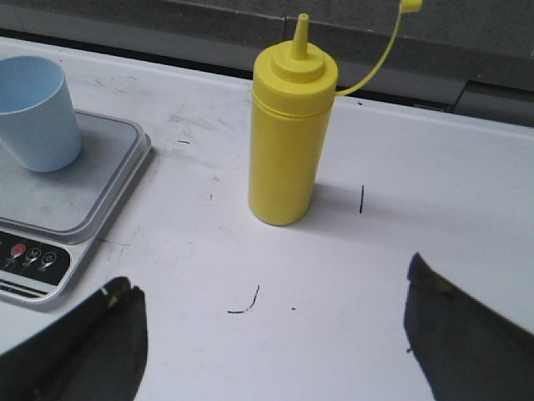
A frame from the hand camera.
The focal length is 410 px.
[request] Given the gripper's current pointing direction, how far ahead of the fingertips is the cup?
1. 0.80 meters
2. 0.23 meters
3. 0.43 meters
[reply] 2
[request] remaining fingertip advance to the scale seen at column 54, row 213?
1. 0.14 meters
2. 0.23 meters
3. 0.38 meters
[reply] 2
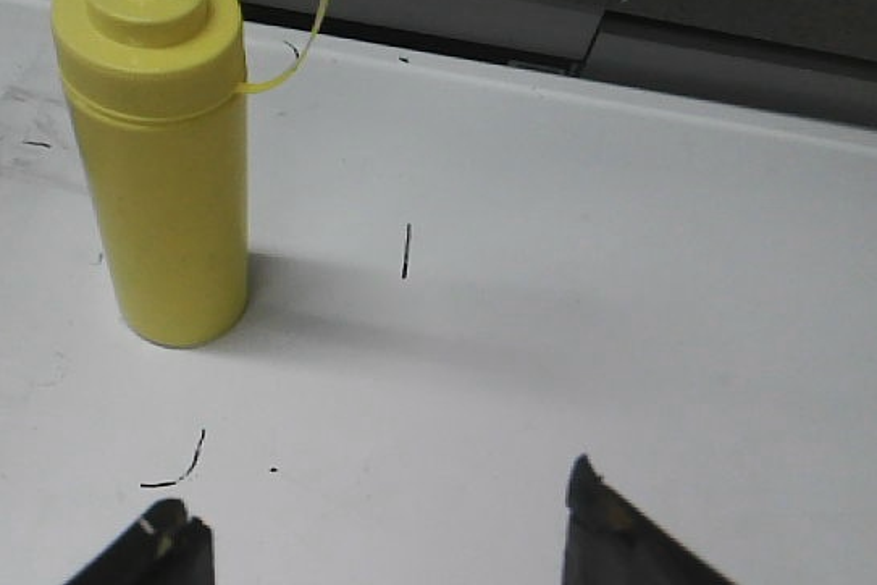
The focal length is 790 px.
[request] Given the gripper's current pointing direction, how far ahead of the fingertips is the bottle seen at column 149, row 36?
1. 0.10 meters
2. 0.26 meters
3. 0.16 meters
4. 0.06 meters
[reply] 3
